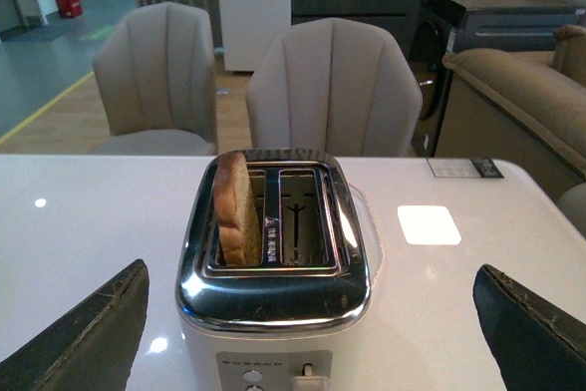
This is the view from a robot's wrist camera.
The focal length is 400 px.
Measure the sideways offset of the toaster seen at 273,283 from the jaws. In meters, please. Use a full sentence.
The left/right displacement of the toaster seen at 273,283 relative to the tool tip is 0.012 m to the left.

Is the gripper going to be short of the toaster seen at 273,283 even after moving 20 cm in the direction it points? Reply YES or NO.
NO

